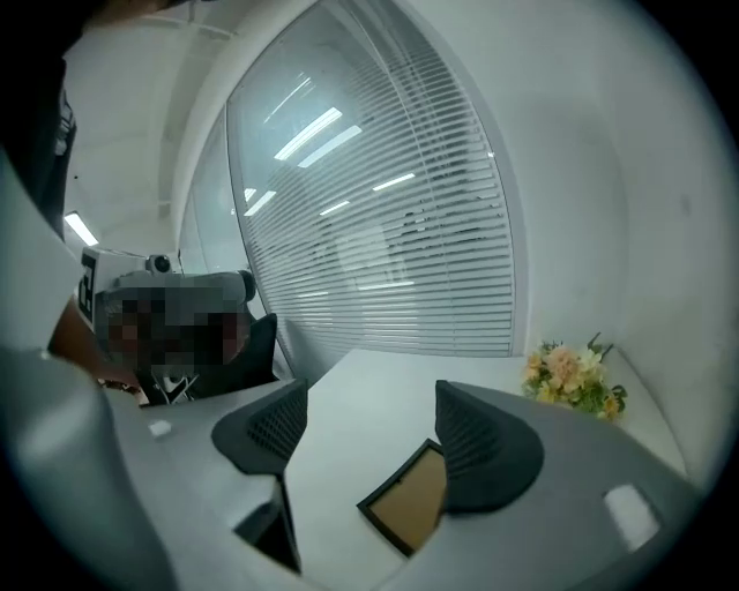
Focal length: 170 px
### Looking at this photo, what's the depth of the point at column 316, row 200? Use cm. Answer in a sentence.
The point at column 316, row 200 is at a depth of 55.9 cm.

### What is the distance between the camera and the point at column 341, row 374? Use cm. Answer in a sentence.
The z-distance from the camera to the point at column 341, row 374 is 51.0 cm.

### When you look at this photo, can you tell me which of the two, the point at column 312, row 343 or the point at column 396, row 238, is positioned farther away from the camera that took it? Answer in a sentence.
In this photo, of the point at column 312, row 343 and the point at column 396, row 238, the more distant one is the point at column 312, row 343.

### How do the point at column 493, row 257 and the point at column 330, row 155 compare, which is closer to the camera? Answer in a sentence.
Of the point at column 330, row 155 and the point at column 493, row 257, the one nearer the lens is the point at column 493, row 257.

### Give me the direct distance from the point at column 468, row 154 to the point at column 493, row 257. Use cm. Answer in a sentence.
As the crow flies, the point at column 468, row 154 to the point at column 493, row 257 is 25.8 cm.

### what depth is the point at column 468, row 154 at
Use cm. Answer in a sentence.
In this image, the depth of the point at column 468, row 154 is roughly 31.5 cm.

